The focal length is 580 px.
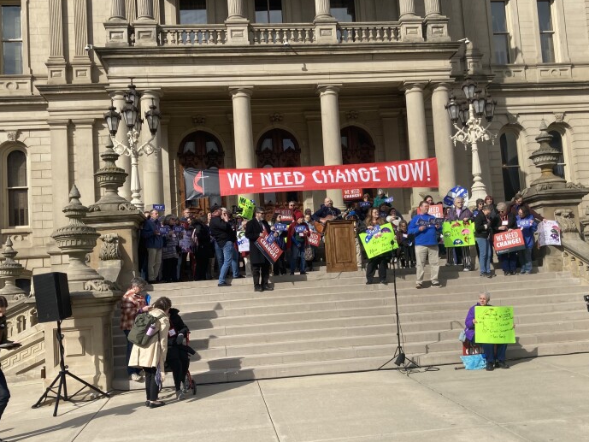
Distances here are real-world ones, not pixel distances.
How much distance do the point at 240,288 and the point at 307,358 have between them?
10.8 ft

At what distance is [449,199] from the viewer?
16.7 metres

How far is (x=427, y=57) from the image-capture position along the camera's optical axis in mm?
23458

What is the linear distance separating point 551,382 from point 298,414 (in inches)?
152

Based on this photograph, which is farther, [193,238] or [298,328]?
[193,238]

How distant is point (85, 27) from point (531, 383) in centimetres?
2399

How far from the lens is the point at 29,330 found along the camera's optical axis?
1211 cm

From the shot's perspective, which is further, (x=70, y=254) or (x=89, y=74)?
(x=89, y=74)

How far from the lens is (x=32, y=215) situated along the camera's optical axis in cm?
2500

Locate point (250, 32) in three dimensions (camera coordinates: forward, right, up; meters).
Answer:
(23.14, -1.73, 7.44)

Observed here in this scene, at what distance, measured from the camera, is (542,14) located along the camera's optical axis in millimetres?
29204

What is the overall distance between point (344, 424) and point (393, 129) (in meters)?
21.2

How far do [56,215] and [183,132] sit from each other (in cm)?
643

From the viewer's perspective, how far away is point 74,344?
9.28 metres

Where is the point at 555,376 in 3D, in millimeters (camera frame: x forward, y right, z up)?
(8708, 3973, -2372)

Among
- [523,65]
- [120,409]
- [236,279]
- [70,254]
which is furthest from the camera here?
[523,65]

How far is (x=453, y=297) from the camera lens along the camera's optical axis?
42.0ft

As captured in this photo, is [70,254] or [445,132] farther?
[445,132]

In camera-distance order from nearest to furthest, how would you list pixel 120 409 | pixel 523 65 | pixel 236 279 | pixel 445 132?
pixel 120 409 < pixel 236 279 < pixel 445 132 < pixel 523 65

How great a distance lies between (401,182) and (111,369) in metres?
10.7

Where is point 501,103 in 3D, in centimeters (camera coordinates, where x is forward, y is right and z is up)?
(2746, 976, 556)

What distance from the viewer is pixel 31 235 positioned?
25.0 m

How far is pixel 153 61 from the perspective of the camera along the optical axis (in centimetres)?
2209
